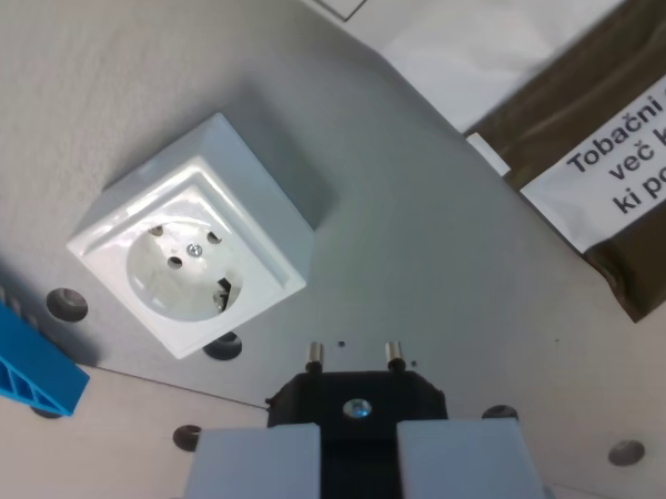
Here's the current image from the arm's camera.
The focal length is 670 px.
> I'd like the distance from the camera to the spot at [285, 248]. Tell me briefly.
The spot at [285, 248] sits about 24.3 cm away.
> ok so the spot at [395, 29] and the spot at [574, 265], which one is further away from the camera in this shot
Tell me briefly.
My answer is the spot at [574, 265].
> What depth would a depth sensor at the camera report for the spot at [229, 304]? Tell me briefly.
Around 24.5 cm.
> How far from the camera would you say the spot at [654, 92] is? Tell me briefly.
The camera is 24.8 cm from the spot at [654, 92].
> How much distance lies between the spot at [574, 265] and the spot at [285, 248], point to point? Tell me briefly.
Roughly 12.8 cm in a straight line.
